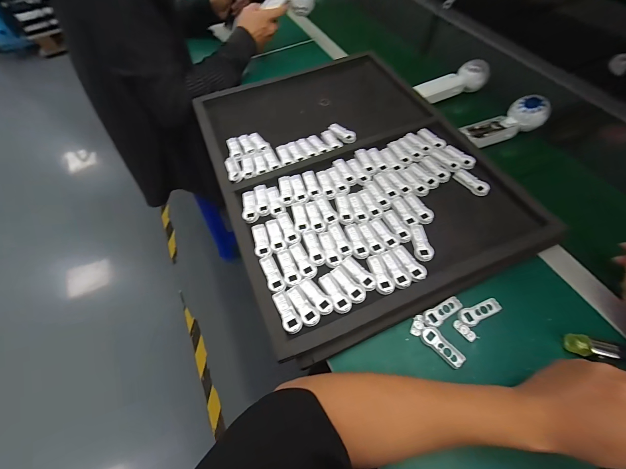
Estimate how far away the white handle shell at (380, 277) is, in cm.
37.7
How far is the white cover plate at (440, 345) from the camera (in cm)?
35.9
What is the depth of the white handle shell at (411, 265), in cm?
38.8
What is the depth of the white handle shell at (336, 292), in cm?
36.7
